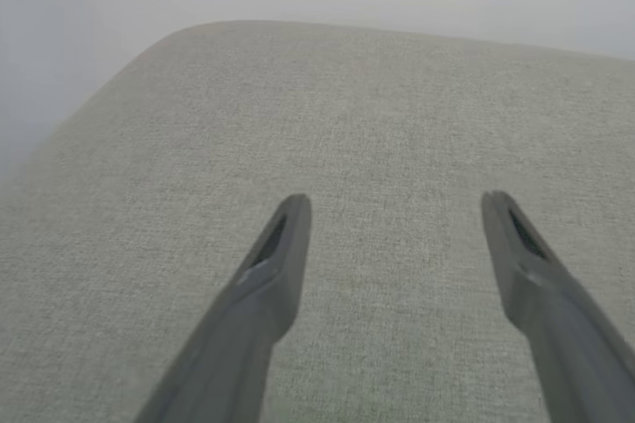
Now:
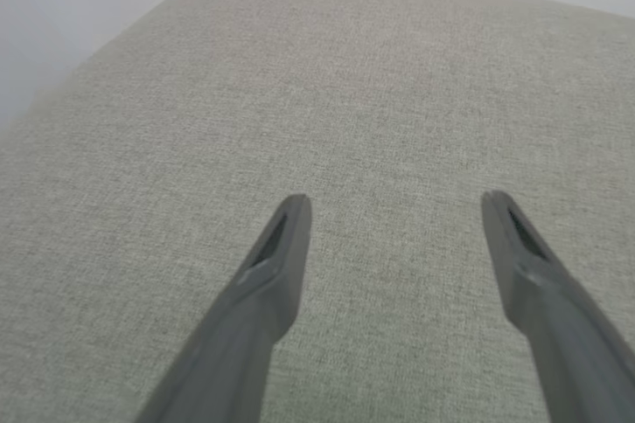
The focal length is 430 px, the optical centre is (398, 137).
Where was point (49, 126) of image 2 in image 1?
out of view
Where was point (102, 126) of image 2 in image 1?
[41, 248]
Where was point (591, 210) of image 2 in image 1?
hidden
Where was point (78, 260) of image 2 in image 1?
[10, 422]
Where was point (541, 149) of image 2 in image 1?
hidden
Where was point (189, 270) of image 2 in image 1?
out of view
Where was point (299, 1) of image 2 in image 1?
[254, 75]
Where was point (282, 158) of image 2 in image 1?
[230, 274]
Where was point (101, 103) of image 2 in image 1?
[41, 219]
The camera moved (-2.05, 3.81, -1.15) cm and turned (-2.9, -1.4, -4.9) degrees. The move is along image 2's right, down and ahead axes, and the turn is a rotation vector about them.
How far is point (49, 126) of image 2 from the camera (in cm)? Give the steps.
In image 1: out of view, so can't triangulate
Depth by eye: about 24.1 cm
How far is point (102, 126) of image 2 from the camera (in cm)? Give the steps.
In image 1: (41, 248)
Lens distortion: too large to triangulate
Depth by eye: about 23.8 cm
